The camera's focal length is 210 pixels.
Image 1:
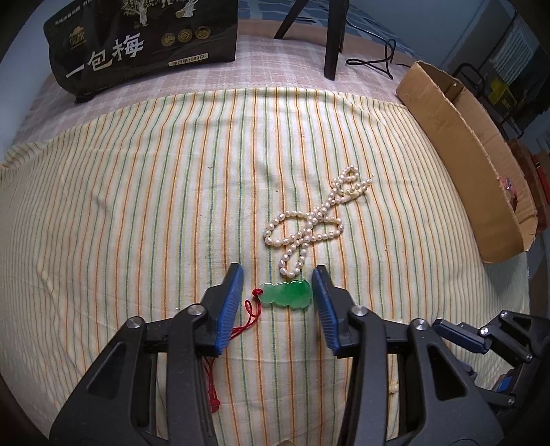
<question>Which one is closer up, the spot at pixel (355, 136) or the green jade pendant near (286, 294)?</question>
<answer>the green jade pendant near (286, 294)</answer>
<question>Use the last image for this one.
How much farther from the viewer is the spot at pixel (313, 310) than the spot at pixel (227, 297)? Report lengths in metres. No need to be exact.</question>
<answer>around 0.03m</answer>
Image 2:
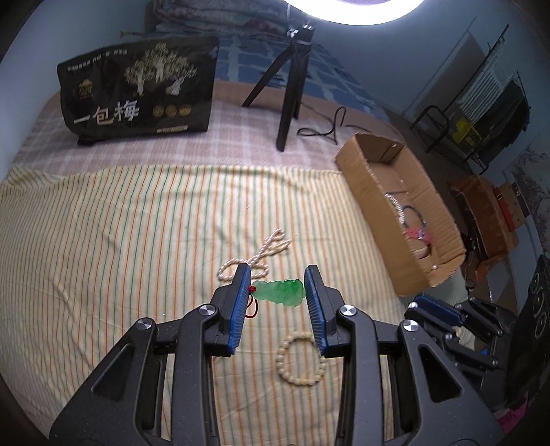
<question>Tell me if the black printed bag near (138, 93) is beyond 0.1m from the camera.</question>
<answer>yep</answer>
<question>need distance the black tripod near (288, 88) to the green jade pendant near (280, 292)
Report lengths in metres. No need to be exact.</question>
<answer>around 0.28m</answer>
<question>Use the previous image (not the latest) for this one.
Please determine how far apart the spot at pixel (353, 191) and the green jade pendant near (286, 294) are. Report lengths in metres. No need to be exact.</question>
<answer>around 0.09m</answer>
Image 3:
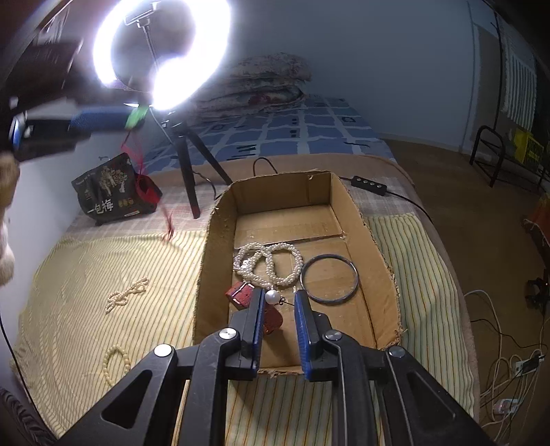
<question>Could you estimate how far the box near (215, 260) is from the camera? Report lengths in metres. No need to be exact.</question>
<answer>around 0.24m</answer>
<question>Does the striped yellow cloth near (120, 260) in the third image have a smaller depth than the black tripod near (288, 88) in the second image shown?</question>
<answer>nope</answer>
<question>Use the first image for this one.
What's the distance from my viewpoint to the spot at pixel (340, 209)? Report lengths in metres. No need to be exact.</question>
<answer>around 0.14m</answer>
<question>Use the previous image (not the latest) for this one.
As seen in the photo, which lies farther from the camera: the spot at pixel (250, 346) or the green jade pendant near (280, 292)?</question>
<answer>the spot at pixel (250, 346)</answer>
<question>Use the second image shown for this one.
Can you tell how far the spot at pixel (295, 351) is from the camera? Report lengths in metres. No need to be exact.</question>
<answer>around 0.19m</answer>
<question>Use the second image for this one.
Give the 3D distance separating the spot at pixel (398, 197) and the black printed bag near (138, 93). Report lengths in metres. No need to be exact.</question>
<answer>around 0.46m</answer>
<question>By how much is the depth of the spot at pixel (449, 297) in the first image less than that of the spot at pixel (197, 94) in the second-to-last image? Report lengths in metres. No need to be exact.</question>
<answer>0.11m</answer>
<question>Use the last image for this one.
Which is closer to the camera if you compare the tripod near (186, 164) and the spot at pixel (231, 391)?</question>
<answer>the spot at pixel (231, 391)</answer>
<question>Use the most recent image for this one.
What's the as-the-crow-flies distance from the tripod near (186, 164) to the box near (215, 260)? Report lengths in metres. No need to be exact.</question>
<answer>around 0.21m</answer>
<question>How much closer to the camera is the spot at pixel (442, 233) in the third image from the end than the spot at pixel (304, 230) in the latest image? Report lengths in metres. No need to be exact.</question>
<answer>0.15m</answer>
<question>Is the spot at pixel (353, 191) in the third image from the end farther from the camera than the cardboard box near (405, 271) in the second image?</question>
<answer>nope</answer>
